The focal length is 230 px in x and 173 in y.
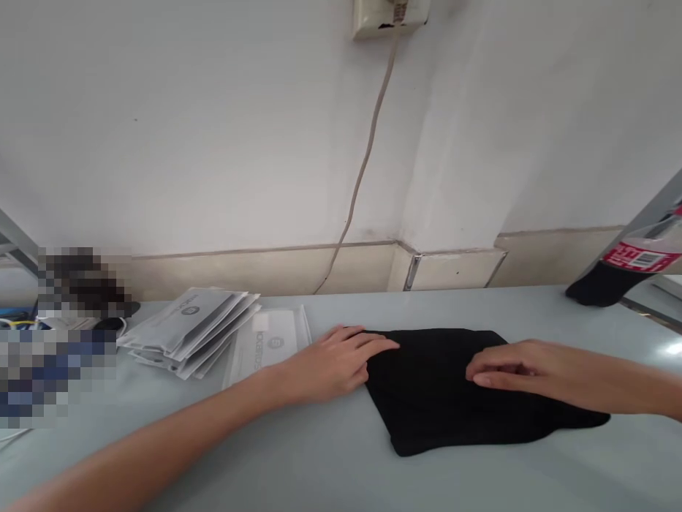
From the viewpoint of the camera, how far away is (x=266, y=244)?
51.0 cm

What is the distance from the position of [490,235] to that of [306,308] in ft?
1.327

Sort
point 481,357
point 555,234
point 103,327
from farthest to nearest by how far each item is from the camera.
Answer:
point 555,234, point 103,327, point 481,357

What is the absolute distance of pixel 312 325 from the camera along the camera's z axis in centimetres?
42.6

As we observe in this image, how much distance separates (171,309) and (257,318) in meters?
0.158

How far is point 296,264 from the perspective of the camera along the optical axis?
55.4cm

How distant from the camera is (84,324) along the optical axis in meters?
0.356

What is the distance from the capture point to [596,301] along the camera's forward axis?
546 millimetres

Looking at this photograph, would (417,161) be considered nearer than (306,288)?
Yes

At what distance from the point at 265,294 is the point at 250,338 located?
0.681 feet

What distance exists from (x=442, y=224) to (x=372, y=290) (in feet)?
0.920

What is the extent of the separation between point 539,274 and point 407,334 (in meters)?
0.539

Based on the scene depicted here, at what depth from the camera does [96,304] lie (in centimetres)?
37.3

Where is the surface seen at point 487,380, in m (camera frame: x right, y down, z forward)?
(0.163, 0.192, 0.307)

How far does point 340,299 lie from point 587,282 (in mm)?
470

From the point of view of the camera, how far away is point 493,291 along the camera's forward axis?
0.560 metres

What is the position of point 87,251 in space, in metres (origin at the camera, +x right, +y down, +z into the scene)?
(-0.494, -0.010, 0.362)

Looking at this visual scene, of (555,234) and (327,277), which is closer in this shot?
(327,277)

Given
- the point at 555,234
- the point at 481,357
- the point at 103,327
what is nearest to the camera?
the point at 481,357

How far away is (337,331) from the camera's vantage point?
37.2 cm

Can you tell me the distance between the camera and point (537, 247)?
66.5 centimetres

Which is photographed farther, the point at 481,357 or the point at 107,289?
the point at 107,289

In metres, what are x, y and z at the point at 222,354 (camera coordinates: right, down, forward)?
(-0.197, 0.215, 0.346)
